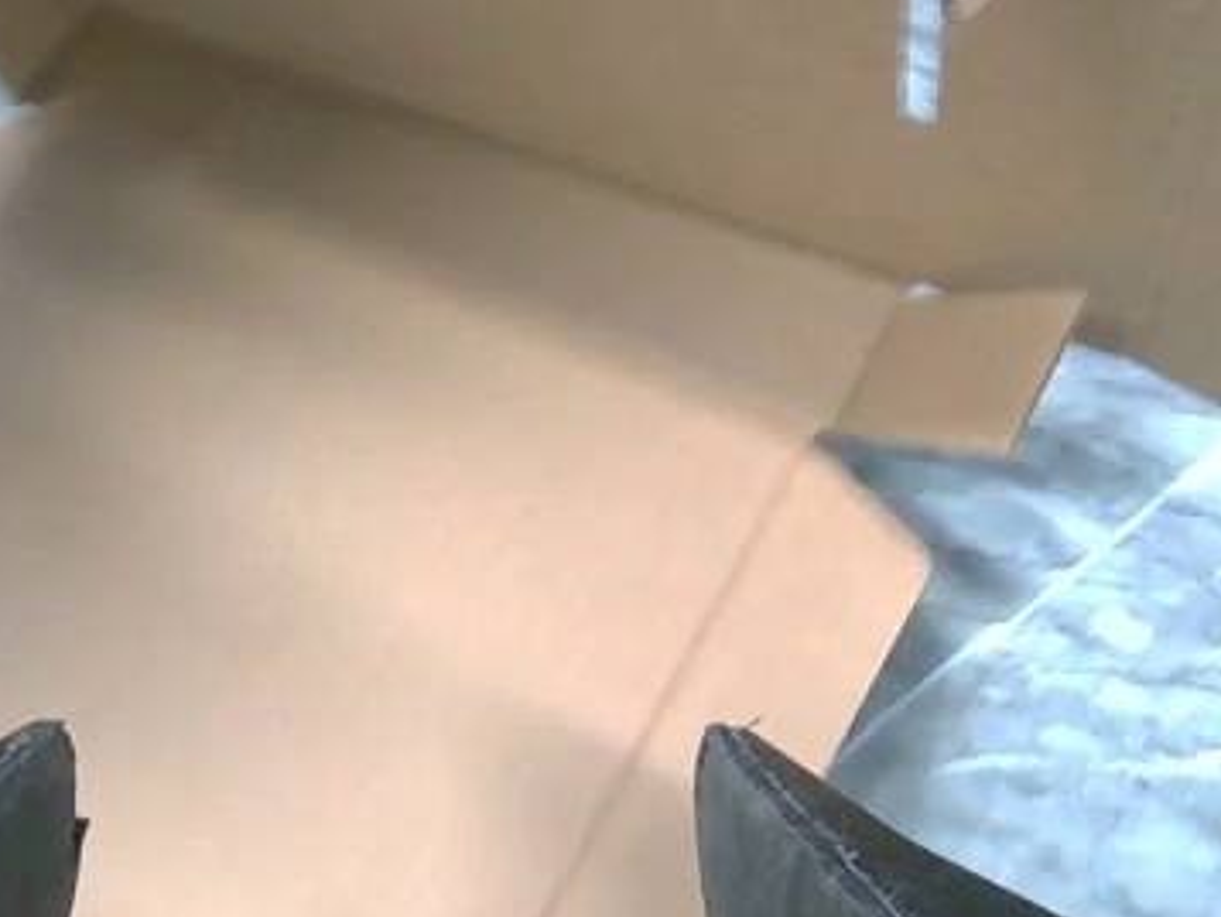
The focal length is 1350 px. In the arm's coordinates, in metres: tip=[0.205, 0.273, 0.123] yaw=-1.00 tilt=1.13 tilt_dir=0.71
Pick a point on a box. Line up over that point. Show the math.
Box: pixel (309, 412)
Going straight down, the gripper lands at: (549, 810)
Gap right in the image: about -0.046 m
Gap up in the image: about 0.078 m
Image right, in the arm's axes = (cos(yaw), sin(yaw)) = (cos(-1.00), sin(-1.00)) = (0.540, -0.841)
Image up, in the arm's axes = (-sin(yaw), cos(yaw)) = (0.841, 0.540)
Move = gap right * image right + gap up * image up = -0.046 * (0.540, -0.841) + 0.078 * (0.841, 0.540) = (0.041, 0.081) m
New position = tip + move = (0.205, 0.273) + (0.041, 0.081) = (0.246, 0.354) m
Length of the move = sqrt(0.041^2 + 0.081^2) = 0.091 m
Lined up before moving (within 0.02 m)? 0.091 >= 0.02, so no
